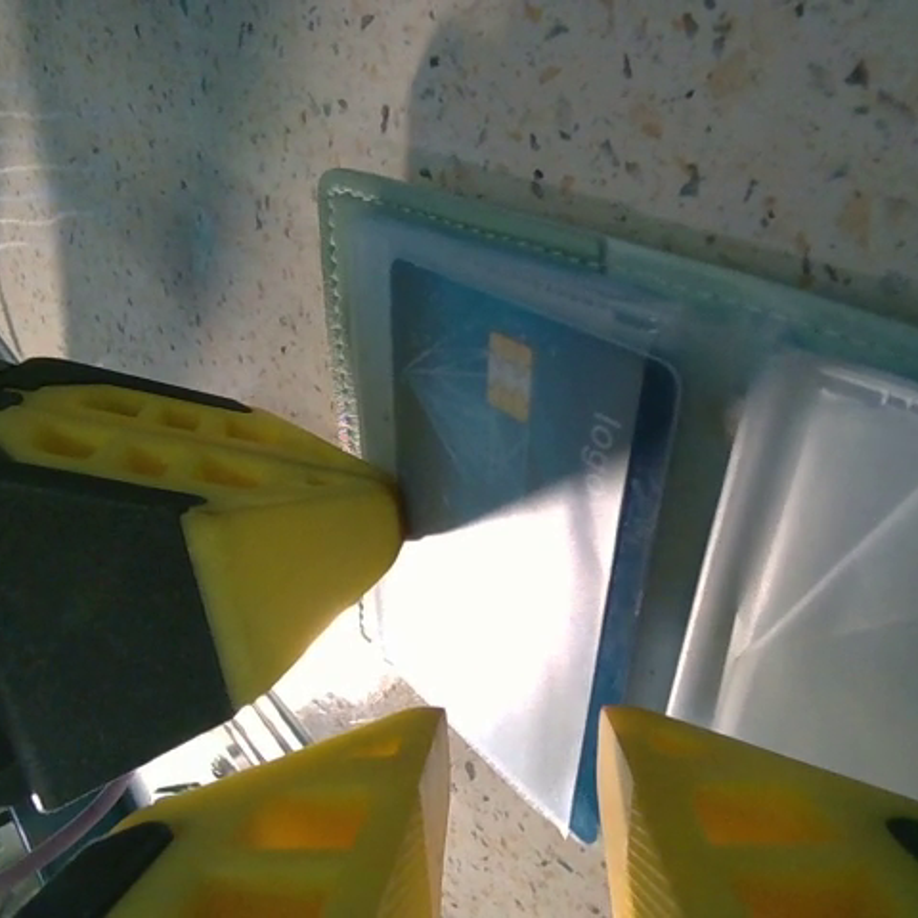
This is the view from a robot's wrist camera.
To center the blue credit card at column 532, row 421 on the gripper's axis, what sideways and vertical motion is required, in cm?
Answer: Go 0.1 centimeters to the right and 3.2 centimeters up.
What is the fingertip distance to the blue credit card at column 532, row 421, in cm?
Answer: My estimate: 4.2 centimeters.
